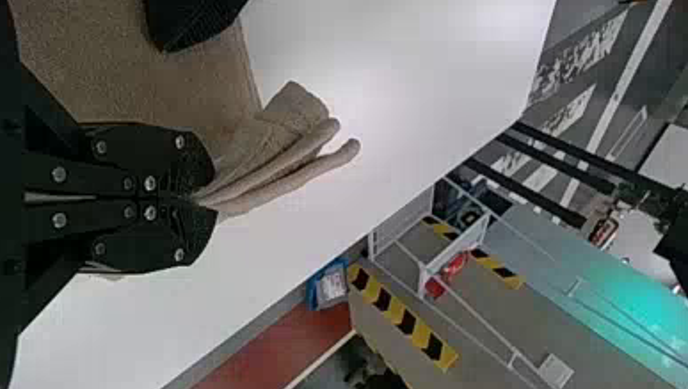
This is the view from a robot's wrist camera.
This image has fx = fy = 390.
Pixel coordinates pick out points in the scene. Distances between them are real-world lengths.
- Can you estimate how far the spot at pixel (658, 7) is from the spot at pixel (681, 48)?
- 2.42 meters
- Nearer to camera: the spot at pixel (608, 27), or the spot at pixel (598, 125)?
- the spot at pixel (608, 27)
- Tell me how far into the scene the spot at pixel (605, 105) sits, measured from the camera.
- 4.50 meters
- How far from the camera would you say the spot at pixel (681, 48) is?
- 5.56 meters
- For this image, is the camera closer to the spot at pixel (292, 322) or not, when compared with the spot at pixel (662, 7)? Write 1 for yes and 0 for no.
- 1
